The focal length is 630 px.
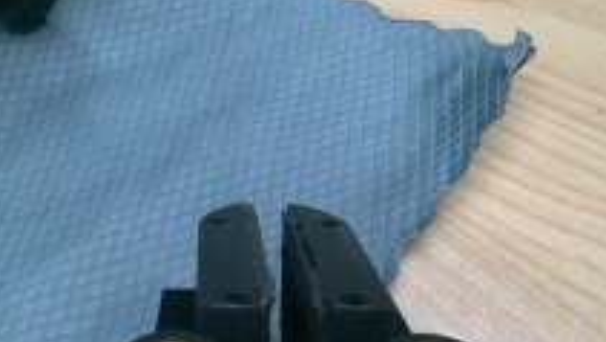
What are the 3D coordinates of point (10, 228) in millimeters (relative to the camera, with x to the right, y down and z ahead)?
(-64, 12, 128)

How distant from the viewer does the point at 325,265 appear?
8.1 cm

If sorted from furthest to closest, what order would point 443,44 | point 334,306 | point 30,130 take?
point 443,44 → point 30,130 → point 334,306

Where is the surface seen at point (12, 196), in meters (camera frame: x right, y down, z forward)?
(-0.065, 0.005, 0.133)

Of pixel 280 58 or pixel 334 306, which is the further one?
pixel 280 58

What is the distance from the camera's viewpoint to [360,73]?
0.16 meters

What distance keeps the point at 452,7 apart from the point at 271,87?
0.06m

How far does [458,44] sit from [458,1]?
0.075ft

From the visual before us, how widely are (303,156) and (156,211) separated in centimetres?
3.6

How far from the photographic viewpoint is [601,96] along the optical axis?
0.16 meters

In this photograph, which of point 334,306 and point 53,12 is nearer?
point 334,306

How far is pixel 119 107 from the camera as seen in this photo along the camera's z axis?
0.497ft

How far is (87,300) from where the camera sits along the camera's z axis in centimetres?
12.0

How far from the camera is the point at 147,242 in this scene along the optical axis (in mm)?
129

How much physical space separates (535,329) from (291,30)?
0.10 m

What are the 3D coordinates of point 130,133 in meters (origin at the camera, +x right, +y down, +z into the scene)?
(-0.041, -0.009, 0.147)

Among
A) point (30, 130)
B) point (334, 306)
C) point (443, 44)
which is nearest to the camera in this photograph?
point (334, 306)

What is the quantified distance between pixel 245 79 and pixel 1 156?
0.206ft

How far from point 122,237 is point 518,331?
0.268 feet

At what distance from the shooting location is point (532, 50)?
0.16 m

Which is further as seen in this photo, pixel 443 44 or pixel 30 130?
pixel 443 44

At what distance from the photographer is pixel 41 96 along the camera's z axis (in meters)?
0.15

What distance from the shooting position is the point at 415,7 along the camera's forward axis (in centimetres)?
18.0
